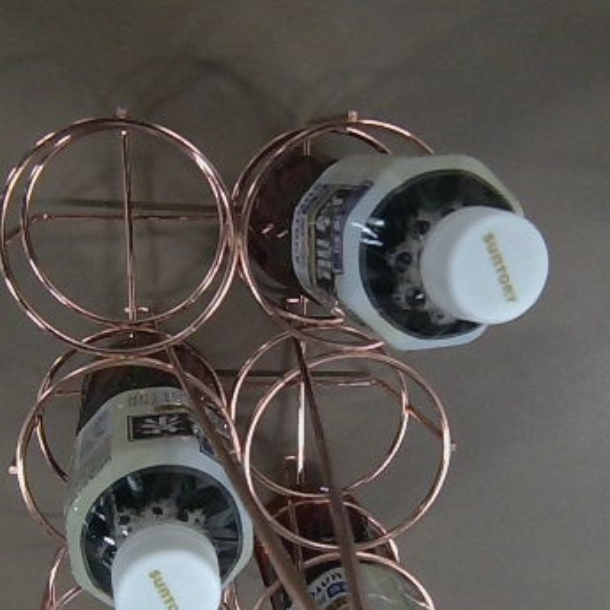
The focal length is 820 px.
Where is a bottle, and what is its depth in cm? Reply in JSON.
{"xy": [167, 568], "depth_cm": 24.5}
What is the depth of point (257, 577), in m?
0.483
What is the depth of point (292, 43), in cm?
39.2
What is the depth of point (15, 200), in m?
0.404
